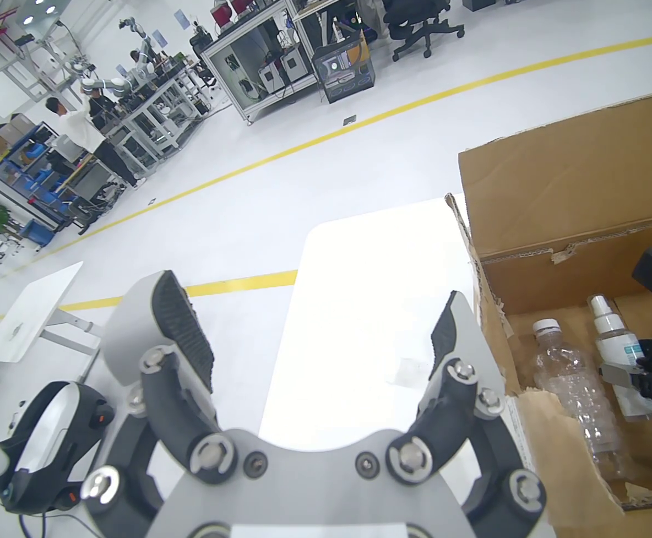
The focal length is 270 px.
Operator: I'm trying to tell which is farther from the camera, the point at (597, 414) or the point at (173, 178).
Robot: The point at (173, 178) lies farther out.
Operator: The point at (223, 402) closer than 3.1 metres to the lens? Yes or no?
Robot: Yes
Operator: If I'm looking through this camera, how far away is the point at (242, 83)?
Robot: Somewhere near 3.01 metres.
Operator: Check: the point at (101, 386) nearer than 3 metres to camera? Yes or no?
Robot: Yes
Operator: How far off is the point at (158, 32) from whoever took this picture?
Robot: That's 4.85 metres.
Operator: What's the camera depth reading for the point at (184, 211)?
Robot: Roughly 2.67 metres.
